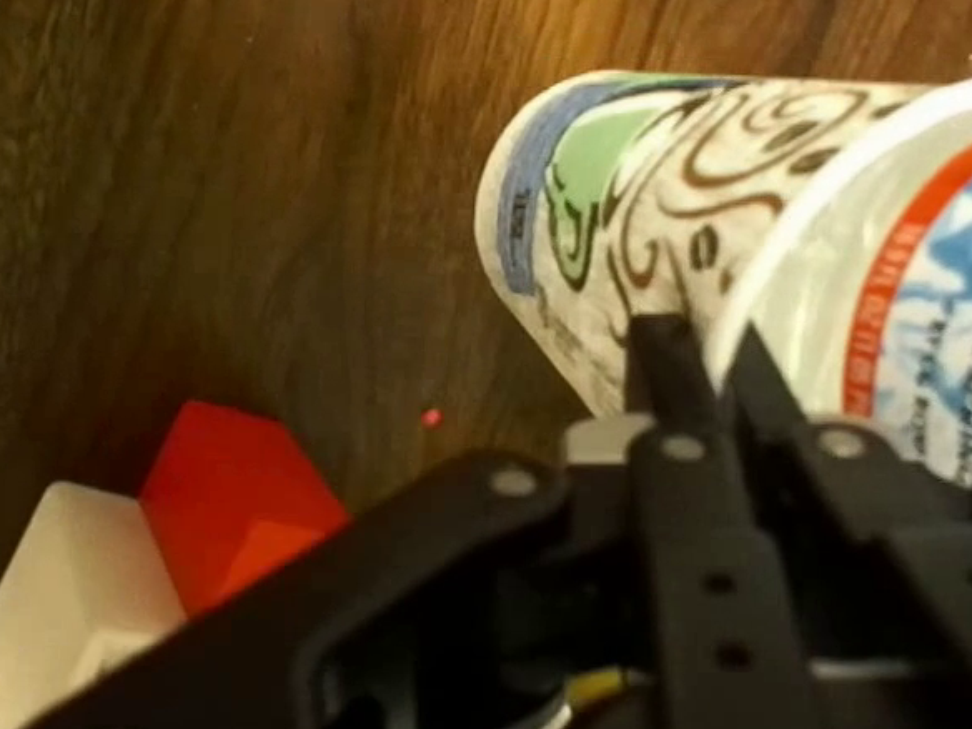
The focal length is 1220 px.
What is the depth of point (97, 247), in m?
0.284
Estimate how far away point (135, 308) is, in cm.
29.3
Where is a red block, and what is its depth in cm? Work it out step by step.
Pixel: (238, 501)
Edges: (153, 533), (296, 446)
Apparent span = √((296 − 153)² + (533 − 446)²) = 167 px
Real span ≈ 3.9 cm
Distance from the camera = focal length × real span / apparent span = 1220 × 3.9 / 167 = 28.5 cm
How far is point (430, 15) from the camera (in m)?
0.302
